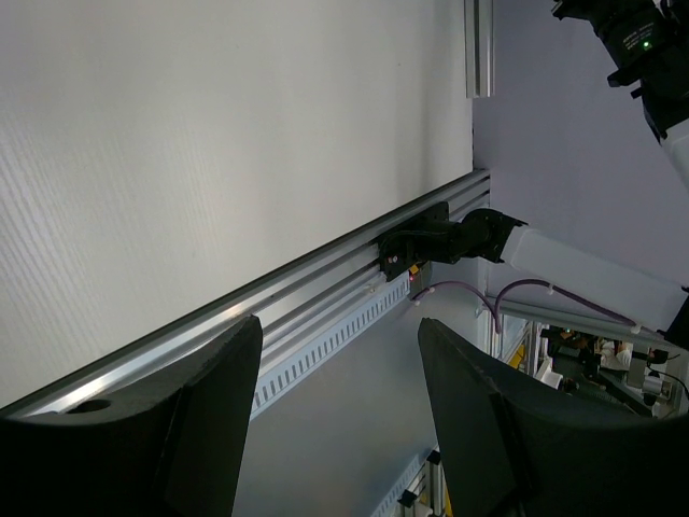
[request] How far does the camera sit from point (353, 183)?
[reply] Approximately 505 millimeters
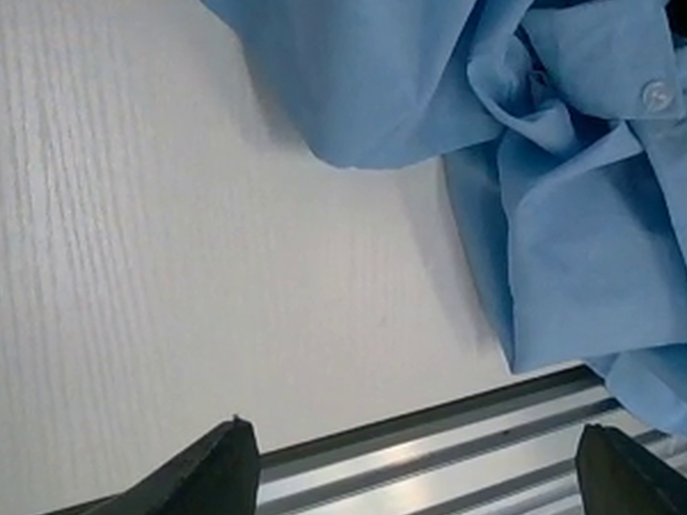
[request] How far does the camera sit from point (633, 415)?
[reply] Approximately 453 millimeters
